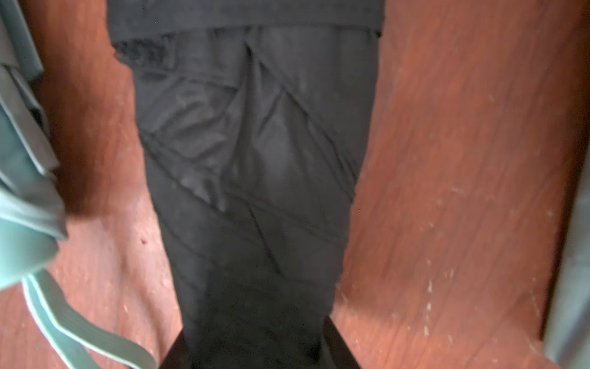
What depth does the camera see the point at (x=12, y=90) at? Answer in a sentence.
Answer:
I'd estimate 65 mm.
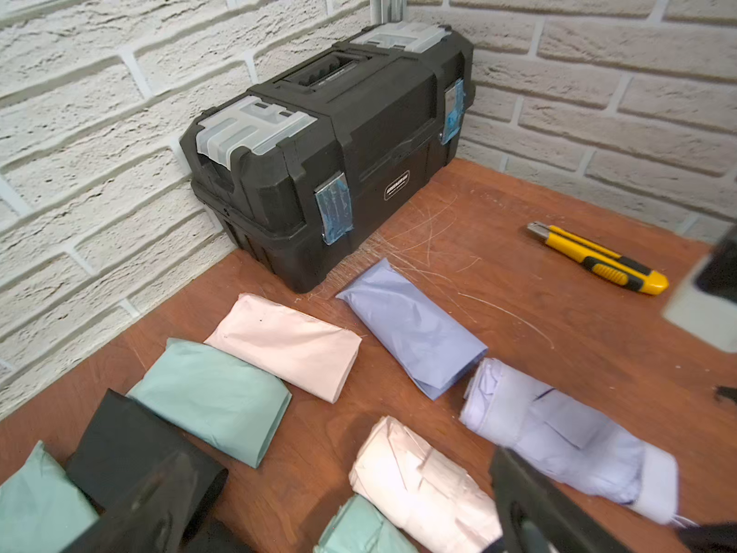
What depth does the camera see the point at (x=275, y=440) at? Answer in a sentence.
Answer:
I'd estimate 308 mm.
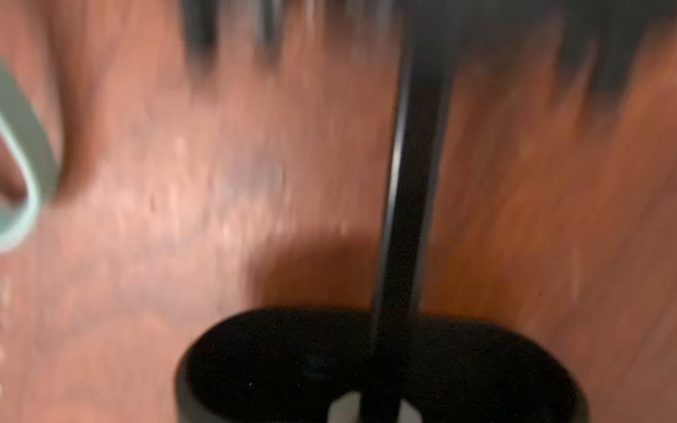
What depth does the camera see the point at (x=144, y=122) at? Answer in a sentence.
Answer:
I'd estimate 78 mm.
